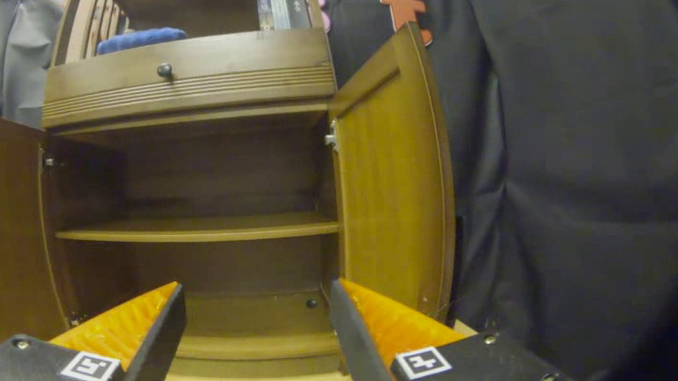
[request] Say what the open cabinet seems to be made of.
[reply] The cabinet seems to be made of brown wood.
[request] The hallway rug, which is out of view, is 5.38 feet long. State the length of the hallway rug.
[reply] 5.38 feet
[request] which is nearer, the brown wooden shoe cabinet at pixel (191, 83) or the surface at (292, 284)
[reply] brown wooden shoe cabinet at pixel (191, 83)
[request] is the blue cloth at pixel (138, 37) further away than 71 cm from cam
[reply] no
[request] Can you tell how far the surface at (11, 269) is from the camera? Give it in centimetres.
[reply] 25.9
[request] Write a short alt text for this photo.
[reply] A gripper with orange pads faces an open, empty cabinet beside a dark fabric backdrop.
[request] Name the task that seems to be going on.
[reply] Opening or reaching into a piece of furniture
